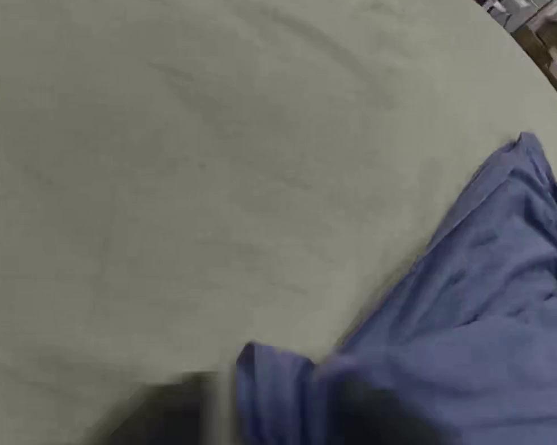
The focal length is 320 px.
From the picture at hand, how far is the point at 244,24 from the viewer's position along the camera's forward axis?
0.779ft

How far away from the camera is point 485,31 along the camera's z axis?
68.7cm

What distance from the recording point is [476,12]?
2.614ft

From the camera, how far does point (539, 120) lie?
0.530 meters

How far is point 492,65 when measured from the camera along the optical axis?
0.510 metres
